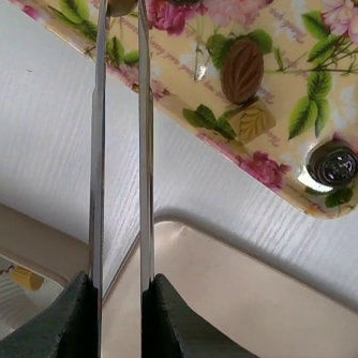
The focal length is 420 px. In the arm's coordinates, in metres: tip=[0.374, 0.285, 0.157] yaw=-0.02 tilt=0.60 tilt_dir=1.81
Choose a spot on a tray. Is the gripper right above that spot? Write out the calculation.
Tray: at (342, 16)
Going straight down, the gripper lands at: (160, 196)
Error right in the picture: about 0.097 m
Error up in the picture: about 0.107 m
Picture right, in the arm's axes = (cos(yaw), sin(yaw)) = (cos(-0.02), sin(-0.02)) = (1.000, -0.020)
Picture up, in the arm's axes = (-sin(yaw), cos(yaw)) = (0.020, 1.000)
Move = error right * picture right + error up * picture up = 0.097 * (1.000, -0.020) + 0.107 * (0.020, 1.000) = (0.099, 0.105) m
New position = tip + move = (0.374, 0.285) + (0.099, 0.105) = (0.473, 0.390) m
Length of the move = sqrt(0.099^2 + 0.105^2) = 0.144 m
Lined up (within 0.02 m)? 0.144 >= 0.02, so no
